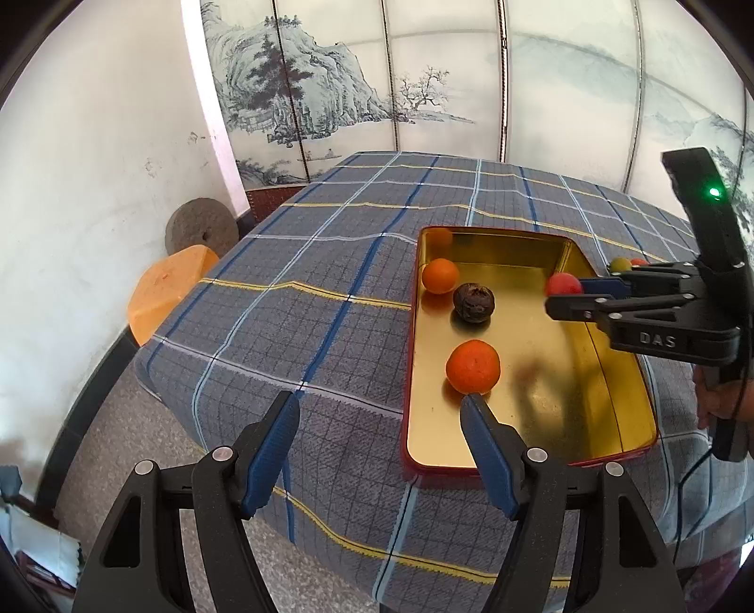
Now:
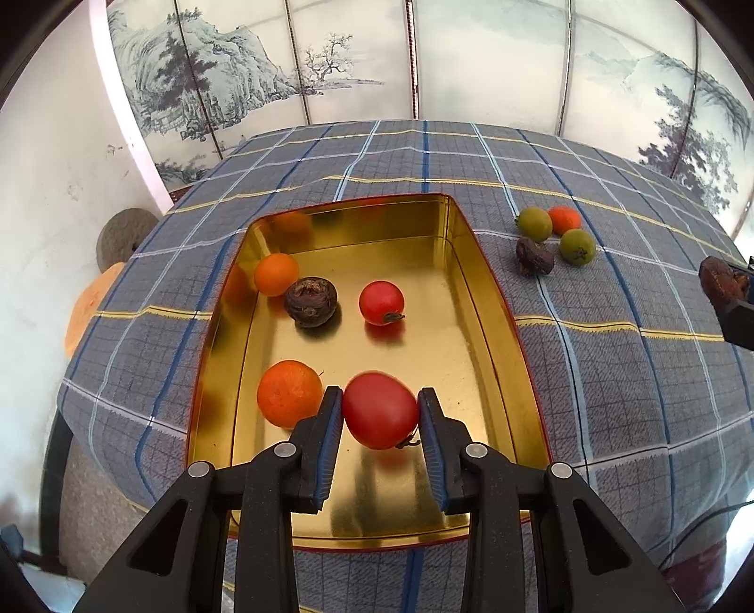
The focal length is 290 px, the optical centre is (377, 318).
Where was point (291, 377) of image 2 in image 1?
[487, 352]
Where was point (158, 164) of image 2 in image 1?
[239, 161]
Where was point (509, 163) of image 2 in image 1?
[595, 217]
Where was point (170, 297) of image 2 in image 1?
[318, 278]
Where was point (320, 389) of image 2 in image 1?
[500, 365]
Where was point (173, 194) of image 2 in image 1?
[250, 193]
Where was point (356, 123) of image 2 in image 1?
[459, 159]
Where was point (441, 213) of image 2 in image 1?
[564, 253]
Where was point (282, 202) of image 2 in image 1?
[421, 217]
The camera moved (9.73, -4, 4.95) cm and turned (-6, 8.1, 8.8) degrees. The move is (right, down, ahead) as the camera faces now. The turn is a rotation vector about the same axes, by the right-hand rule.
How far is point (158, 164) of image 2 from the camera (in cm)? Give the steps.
Same point in image 1: (239, 161)
Lens distortion: too large to triangulate
Depth ≈ 110.1 cm
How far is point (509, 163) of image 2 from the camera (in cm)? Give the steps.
Same point in image 1: (595, 217)
Lens distortion: too large to triangulate
Depth ≈ 36.8 cm
